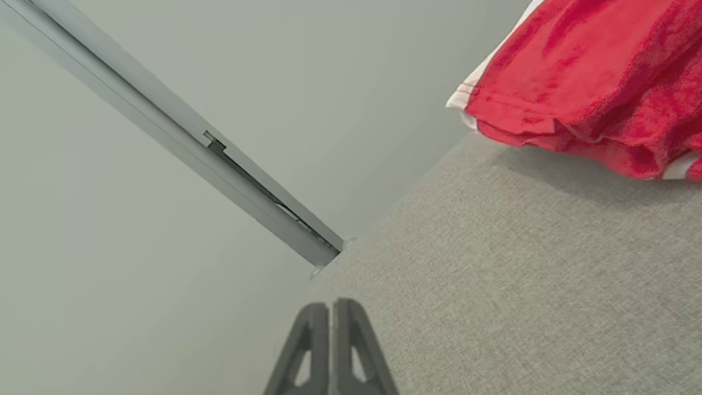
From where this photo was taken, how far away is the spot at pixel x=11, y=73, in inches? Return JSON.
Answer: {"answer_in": 27}
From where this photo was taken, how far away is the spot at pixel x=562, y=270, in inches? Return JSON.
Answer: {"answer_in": 9}
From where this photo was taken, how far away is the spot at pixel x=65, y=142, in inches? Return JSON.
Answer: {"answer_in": 28}
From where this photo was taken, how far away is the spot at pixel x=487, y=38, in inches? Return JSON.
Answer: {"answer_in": 29}
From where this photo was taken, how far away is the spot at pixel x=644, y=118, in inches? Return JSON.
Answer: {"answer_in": 9}
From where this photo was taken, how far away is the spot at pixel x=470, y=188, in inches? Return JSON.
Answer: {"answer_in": 14}
